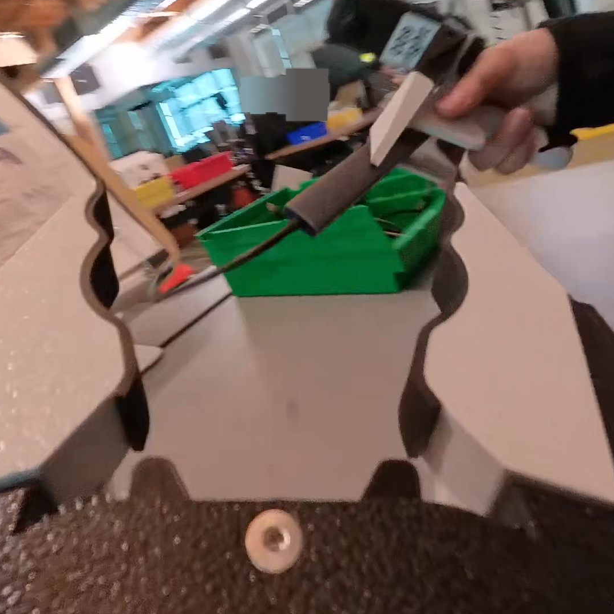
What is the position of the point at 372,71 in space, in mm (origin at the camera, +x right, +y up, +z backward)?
(653, 2401, -4309)

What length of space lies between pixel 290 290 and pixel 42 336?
1.645 ft

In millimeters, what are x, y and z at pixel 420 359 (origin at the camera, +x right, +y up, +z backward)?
(19, -7, -82)

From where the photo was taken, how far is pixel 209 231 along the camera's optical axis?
2.073 feet

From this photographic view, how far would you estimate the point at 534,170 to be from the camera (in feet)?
2.356

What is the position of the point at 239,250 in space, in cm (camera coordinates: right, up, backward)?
(-8.8, 7.9, -58.0)

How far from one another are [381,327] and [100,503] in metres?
0.390

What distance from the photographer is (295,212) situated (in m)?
0.212

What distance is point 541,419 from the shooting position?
73mm

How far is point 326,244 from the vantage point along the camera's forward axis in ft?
1.614

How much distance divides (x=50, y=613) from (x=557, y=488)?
60 millimetres

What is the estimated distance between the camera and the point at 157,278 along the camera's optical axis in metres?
0.520

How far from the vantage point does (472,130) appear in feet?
0.859

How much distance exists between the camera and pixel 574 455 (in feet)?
0.228

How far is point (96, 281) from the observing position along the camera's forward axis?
0.302ft
